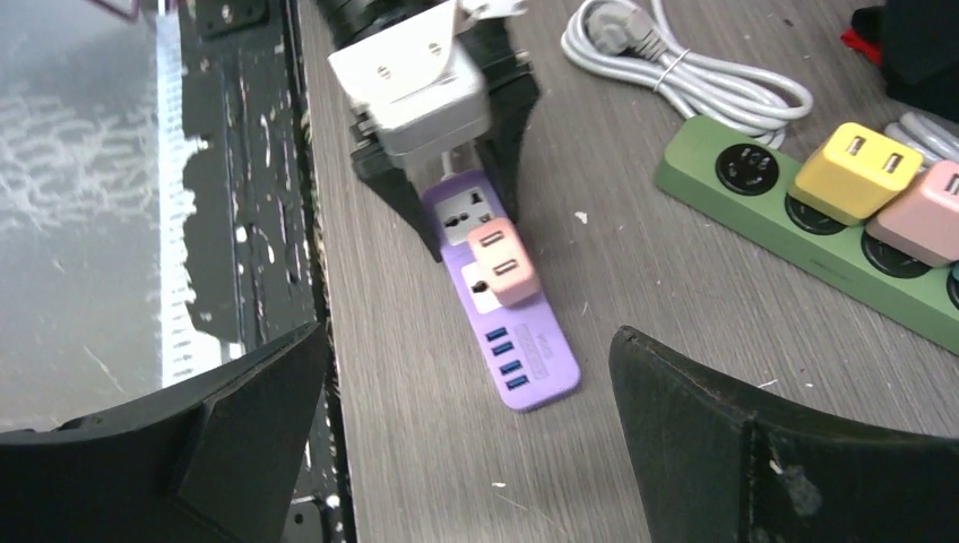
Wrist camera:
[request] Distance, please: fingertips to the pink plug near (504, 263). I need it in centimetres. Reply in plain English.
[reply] About 11.5 centimeters straight-line.
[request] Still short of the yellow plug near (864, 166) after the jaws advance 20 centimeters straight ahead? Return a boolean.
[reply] False
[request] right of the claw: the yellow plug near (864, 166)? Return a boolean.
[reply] True
